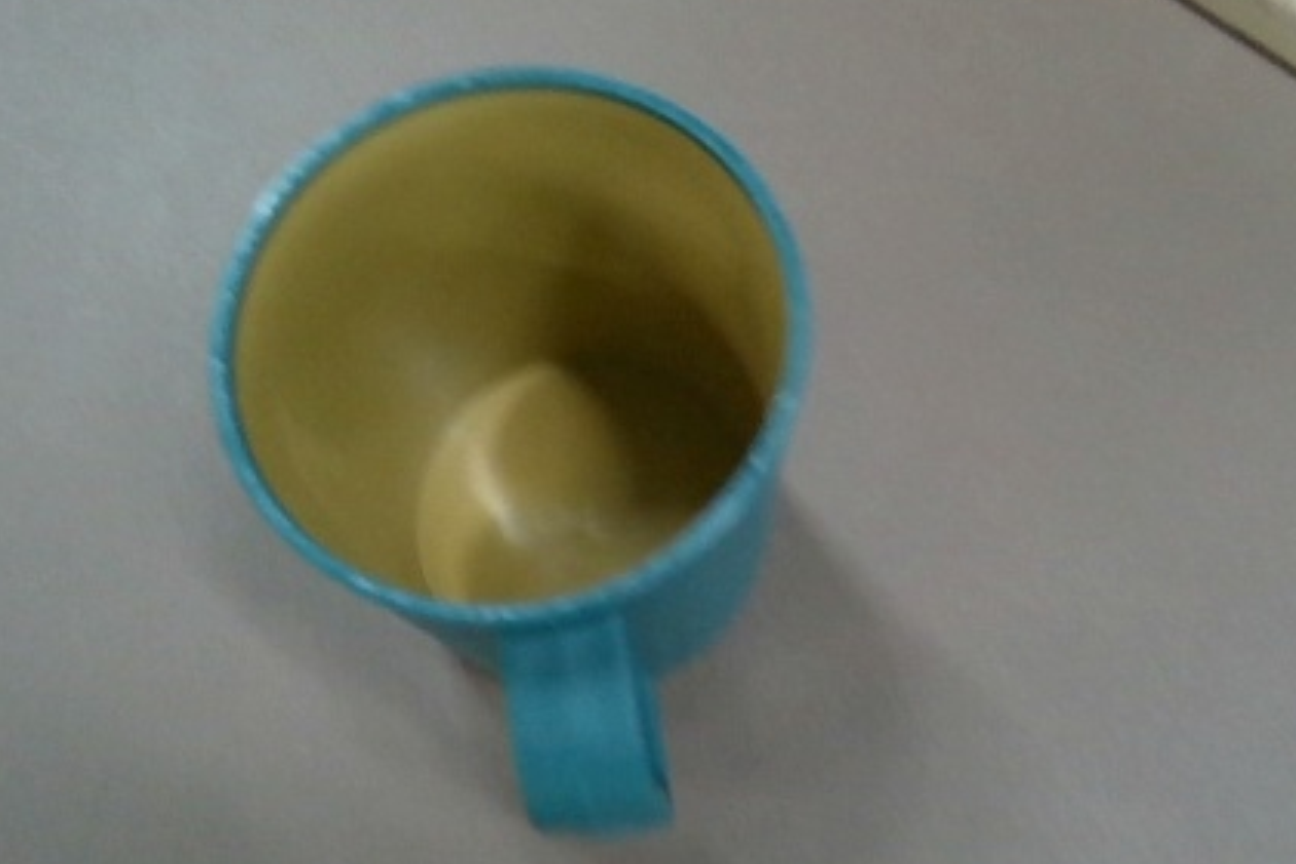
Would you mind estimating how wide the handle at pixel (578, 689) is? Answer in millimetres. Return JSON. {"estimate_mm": 19}
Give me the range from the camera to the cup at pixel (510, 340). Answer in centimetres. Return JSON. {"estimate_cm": 24.3}
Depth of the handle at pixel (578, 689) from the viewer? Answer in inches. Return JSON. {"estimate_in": 6.3}
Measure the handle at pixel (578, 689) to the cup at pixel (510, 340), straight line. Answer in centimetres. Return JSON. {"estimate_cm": 10.5}
